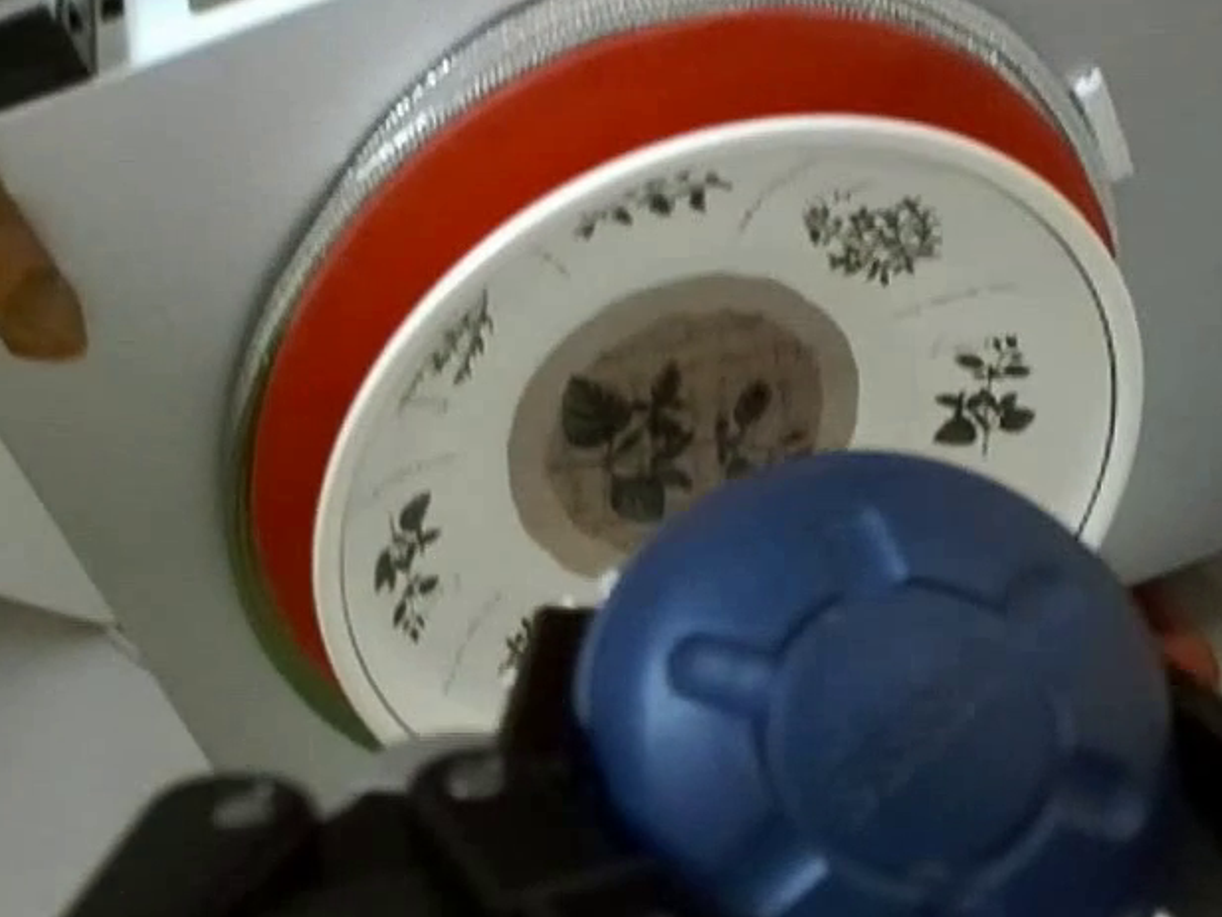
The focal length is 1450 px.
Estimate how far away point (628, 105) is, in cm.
50.0
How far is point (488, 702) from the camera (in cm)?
63.0
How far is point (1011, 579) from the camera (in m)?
0.133
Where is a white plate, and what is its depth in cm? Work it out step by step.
Location: (813, 282)
Opposite edges: (320, 510), (1117, 271)
Size in pixels = √((1117 - 320)² + (510 - 271)²) = 832 px
True size ≈ 31.3 cm
Distance = focal length × true size / size in pixels = 1450 × 31.3 / 832 = 54.5 cm
